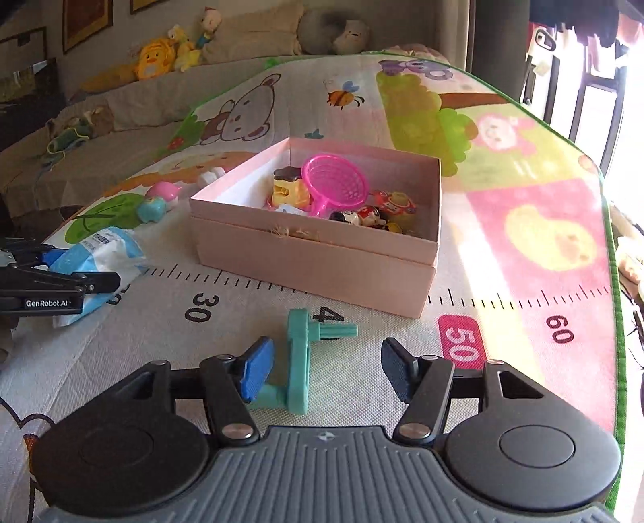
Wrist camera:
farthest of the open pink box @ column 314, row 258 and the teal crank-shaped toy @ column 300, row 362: the open pink box
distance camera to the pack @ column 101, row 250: 20 cm
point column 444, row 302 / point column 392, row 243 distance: 8 cm
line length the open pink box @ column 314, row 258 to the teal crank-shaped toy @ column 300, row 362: 9 cm
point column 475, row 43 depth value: 65 cm
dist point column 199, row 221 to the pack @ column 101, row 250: 9 cm
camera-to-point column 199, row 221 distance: 23 cm
